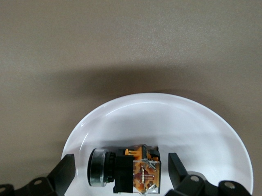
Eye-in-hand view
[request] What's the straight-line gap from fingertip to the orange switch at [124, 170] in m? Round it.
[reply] 0.02
